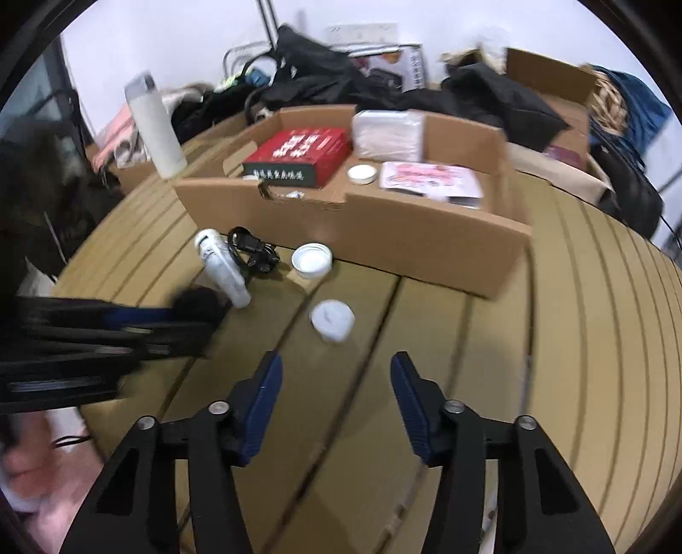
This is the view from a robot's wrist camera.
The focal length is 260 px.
[request] Find a round white tin. Give the pixel, then the depth in cm.
[reply] (312, 260), 19.1cm
[request] In this image, which is closer: the spot at pixel (528, 395) or the tall white bottle @ (155, 128)?
[reply] The spot at pixel (528, 395).
[request] Locate a red box with one point.
[reply] (298, 155)
[request] Where along the depth axis is the white pack @ (388, 134), counting from the camera, in cm?
[reply] 26.1cm.
[request] The spot at pixel (210, 171) or the spot at pixel (424, 442): which one is farther away from the camera?
[reply] The spot at pixel (210, 171).
